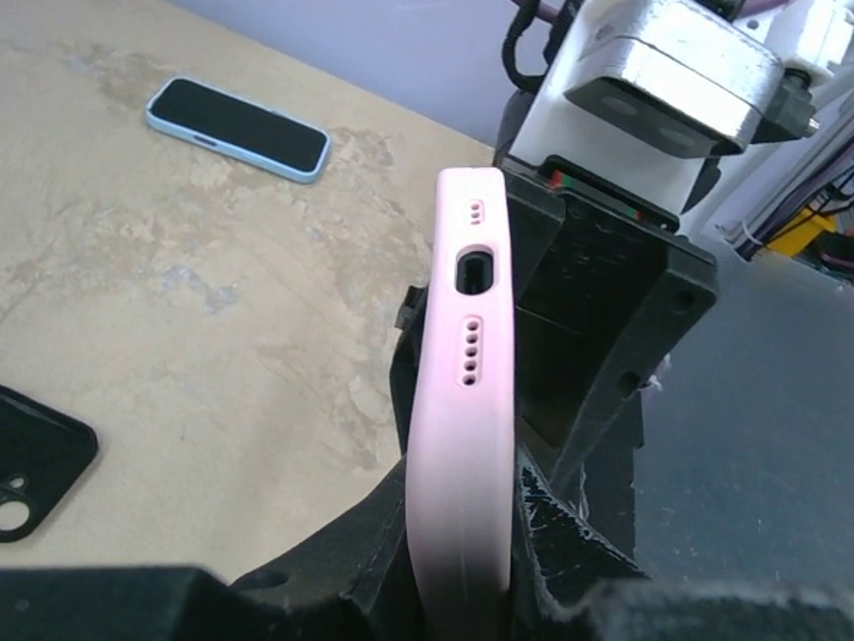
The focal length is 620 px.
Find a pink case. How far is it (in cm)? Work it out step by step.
Pixel: (462, 426)
Edges: (413, 411), (512, 411)
Size in pixels = 512 - 413 = 99 px
Physical size ≈ 1.2 cm
Depth = focal length * physical size / size in pixels = 620 * 1.2 / 99 = 7.5 cm
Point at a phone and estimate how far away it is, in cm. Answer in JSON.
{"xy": [195, 111], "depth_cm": 55.7}
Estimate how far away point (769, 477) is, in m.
0.611
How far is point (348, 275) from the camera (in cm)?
53.9
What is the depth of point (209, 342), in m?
0.448
